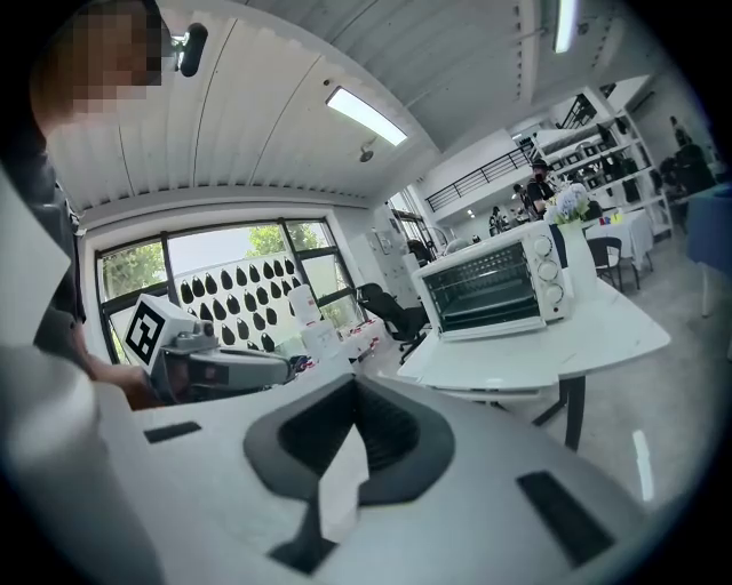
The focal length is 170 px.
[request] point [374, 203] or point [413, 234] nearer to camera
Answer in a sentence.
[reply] Comparing how far point [374, 203] and point [413, 234] are from the camera, the nearer is point [374, 203].
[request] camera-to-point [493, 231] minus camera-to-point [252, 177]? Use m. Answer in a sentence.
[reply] The depth of point [493, 231] exceeds that of point [252, 177] by 2.54 m.
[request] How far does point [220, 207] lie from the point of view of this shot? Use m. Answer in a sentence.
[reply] The z-distance from the camera to point [220, 207] is 1.65 m.
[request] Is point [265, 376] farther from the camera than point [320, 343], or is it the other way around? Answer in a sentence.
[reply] Out of point [265, 376] and point [320, 343], the one further from the camera is point [320, 343].
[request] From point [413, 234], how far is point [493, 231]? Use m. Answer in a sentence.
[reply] The real-world distance between point [413, 234] and point [493, 231] is approximately 2.53 m.
